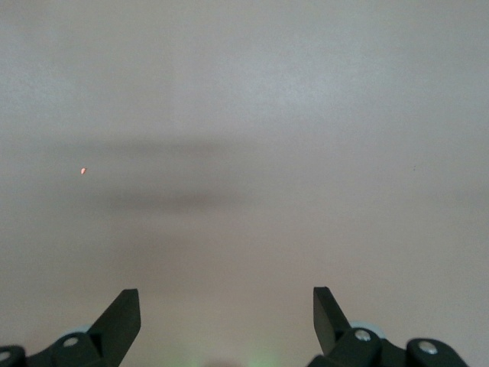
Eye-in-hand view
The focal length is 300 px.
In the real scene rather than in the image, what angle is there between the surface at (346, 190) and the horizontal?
about 0°

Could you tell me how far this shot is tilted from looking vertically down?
about 14°

